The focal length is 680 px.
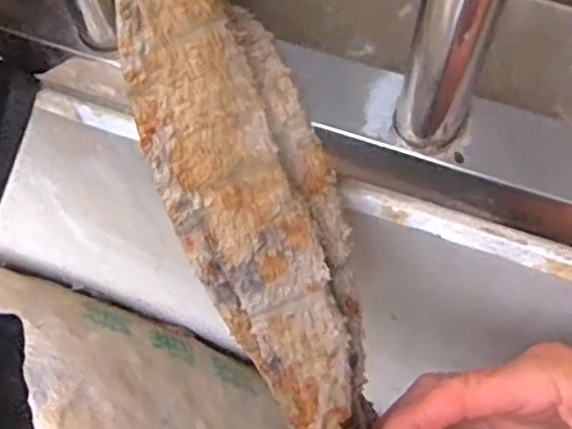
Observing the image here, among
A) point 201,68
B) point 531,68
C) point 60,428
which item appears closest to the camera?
point 201,68

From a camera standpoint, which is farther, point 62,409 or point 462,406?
point 62,409

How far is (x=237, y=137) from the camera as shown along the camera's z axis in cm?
23.1

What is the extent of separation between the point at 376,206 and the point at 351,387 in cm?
7.3

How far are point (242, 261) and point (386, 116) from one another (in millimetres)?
70

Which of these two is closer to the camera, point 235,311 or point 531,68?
point 235,311

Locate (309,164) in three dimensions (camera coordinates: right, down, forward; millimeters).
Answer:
(8, -17, 238)

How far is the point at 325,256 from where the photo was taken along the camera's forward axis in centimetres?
24.4

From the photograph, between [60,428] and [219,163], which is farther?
[60,428]

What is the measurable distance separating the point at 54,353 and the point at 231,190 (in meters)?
0.35

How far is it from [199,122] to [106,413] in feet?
1.14

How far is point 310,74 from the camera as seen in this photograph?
24.6 centimetres

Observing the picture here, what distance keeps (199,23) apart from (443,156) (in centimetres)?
9.2

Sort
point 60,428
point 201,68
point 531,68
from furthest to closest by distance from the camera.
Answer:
point 60,428
point 531,68
point 201,68

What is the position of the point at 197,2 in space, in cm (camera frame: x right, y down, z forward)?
(-2.9, -7.0, 23.0)

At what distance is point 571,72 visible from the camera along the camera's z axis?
27.5cm

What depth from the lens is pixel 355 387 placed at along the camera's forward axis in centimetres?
23.3

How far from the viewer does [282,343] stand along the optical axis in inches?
9.51

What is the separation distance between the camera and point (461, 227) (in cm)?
26.1

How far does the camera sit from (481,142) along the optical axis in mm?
232

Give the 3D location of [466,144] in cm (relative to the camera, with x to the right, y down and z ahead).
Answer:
(6.1, -2.3, 23.1)

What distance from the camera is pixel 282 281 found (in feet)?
0.79

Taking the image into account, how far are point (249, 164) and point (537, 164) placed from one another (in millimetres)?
97
